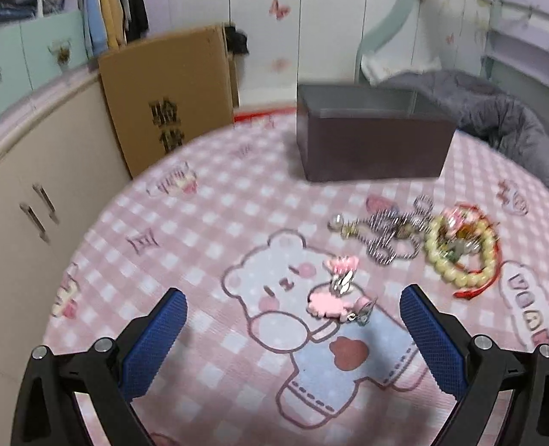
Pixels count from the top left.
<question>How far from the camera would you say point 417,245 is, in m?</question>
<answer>0.18 m.</answer>
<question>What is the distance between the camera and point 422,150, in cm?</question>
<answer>21 cm.</answer>
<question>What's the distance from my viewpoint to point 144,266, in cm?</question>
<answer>18 cm.</answer>
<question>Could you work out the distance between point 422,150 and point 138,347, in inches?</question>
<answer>10 in.</answer>
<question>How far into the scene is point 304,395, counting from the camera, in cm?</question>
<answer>11 cm.</answer>
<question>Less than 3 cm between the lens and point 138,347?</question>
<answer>No.</answer>
